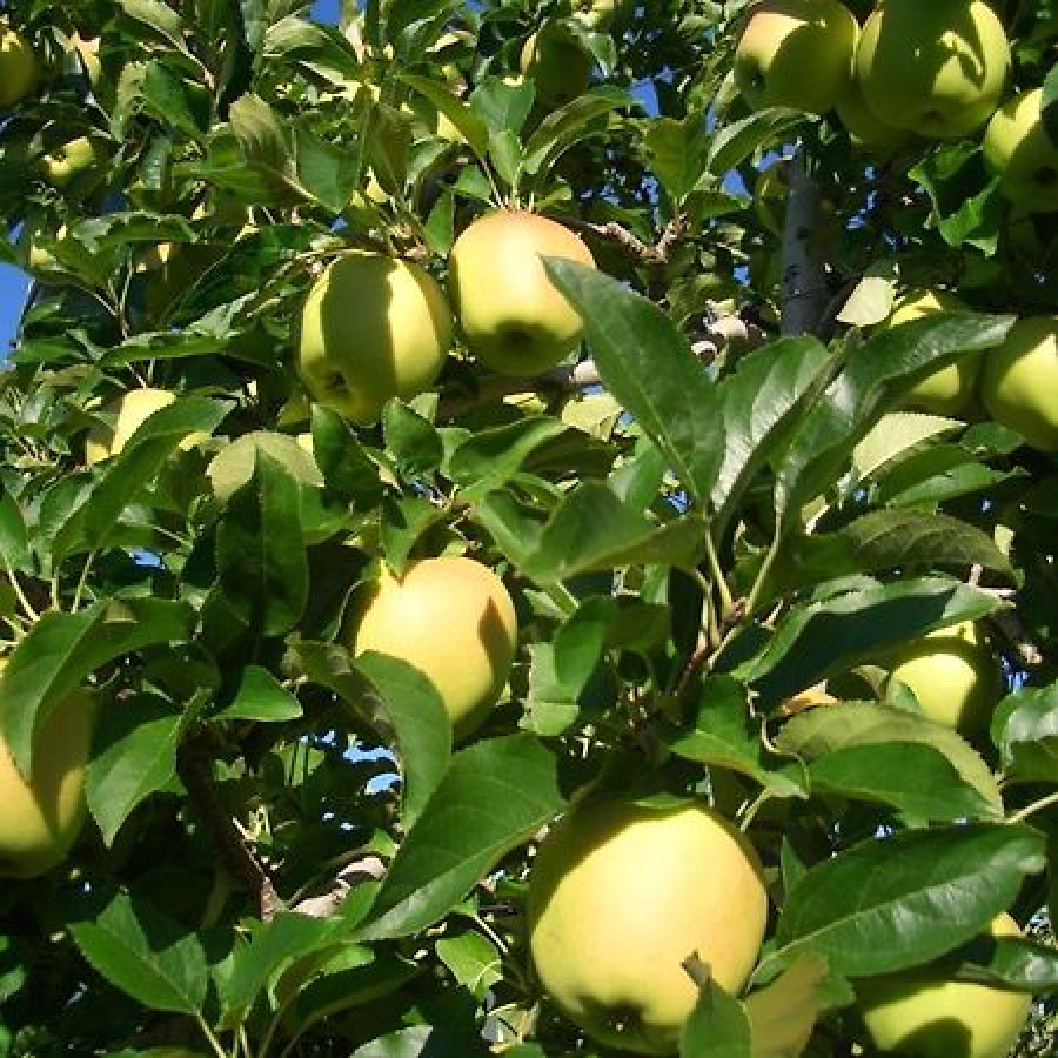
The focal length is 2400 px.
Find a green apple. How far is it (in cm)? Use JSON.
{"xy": [443, 631], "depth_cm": 94.5}
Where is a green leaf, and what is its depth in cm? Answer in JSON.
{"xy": [906, 896], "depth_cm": 81.1}
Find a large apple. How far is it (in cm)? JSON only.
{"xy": [372, 335], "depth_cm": 109.6}
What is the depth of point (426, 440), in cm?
99.2
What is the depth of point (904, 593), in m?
0.866
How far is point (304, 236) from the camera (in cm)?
116.1
